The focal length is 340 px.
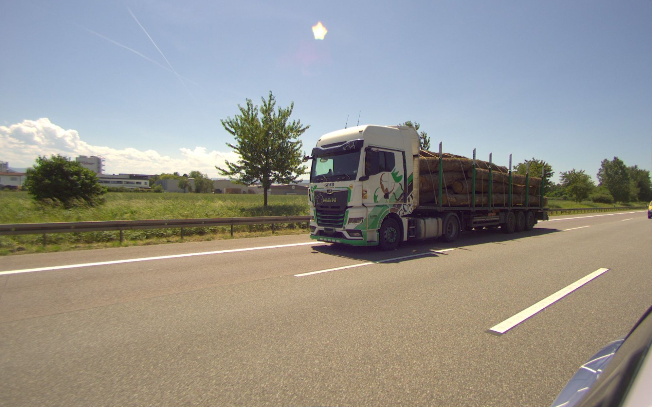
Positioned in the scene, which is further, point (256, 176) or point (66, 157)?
point (256, 176)

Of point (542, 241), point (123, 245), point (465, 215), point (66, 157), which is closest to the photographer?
point (123, 245)

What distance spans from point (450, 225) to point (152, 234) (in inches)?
455

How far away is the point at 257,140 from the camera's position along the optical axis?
1993 centimetres

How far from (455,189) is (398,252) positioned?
5400 mm

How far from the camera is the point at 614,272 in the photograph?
7037mm

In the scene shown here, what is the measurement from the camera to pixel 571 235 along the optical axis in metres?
14.7

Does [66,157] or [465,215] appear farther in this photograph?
[66,157]

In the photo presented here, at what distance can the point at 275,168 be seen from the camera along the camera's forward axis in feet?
65.9

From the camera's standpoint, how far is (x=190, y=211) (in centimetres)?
1598

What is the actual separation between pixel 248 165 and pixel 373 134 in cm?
1258

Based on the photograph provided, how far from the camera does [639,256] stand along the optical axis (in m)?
9.24

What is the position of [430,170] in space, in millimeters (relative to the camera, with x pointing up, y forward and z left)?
(1107, 13421, -4324)

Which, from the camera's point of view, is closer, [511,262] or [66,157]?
[511,262]

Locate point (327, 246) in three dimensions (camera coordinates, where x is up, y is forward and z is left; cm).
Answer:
(-146, 1080, -20)

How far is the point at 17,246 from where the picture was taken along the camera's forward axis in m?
9.45

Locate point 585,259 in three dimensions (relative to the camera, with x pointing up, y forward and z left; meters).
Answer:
(-1.48, 8.68, -6.78)

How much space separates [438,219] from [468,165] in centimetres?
357

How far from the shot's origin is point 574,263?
8163 mm

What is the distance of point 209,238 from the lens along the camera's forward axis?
1239 centimetres

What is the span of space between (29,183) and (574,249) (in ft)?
67.6

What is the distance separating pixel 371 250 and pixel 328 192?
2212 millimetres

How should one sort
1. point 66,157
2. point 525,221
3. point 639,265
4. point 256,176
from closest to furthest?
point 639,265
point 66,157
point 525,221
point 256,176
